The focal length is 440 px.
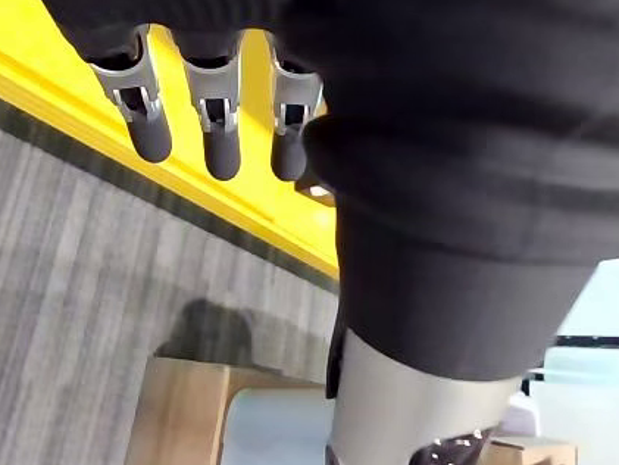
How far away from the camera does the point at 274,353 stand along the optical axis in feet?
2.998

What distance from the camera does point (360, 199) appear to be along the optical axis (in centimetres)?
6.3

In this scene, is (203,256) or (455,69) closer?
(455,69)

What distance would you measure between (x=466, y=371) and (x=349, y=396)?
0.025 metres

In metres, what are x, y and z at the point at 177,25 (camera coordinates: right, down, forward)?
(-0.025, -0.038, 0.083)

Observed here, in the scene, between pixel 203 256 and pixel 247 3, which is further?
pixel 203 256

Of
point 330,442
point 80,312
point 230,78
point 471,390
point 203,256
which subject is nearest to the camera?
point 471,390

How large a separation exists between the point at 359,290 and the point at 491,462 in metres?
0.413

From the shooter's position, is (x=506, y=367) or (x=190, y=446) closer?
(x=506, y=367)

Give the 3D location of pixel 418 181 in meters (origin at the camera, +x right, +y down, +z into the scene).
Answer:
(0.014, -0.006, 0.056)

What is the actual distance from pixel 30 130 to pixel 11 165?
0.055 m

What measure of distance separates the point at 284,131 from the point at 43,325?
0.568m

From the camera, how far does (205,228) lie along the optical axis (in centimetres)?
80.5

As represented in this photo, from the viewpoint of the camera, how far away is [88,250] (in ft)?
2.093

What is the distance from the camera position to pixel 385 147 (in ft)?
0.188

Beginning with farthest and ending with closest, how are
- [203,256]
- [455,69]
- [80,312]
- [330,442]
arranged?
[203,256]
[80,312]
[330,442]
[455,69]

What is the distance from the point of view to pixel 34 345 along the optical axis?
0.575 metres

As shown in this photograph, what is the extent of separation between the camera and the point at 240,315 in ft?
2.791

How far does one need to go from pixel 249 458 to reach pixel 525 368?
1.978ft

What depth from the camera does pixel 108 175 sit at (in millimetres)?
670

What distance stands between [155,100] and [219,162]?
45 mm

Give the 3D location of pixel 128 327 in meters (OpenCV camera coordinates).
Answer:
(-0.276, 0.145, 0.673)

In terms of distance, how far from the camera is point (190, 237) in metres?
0.776
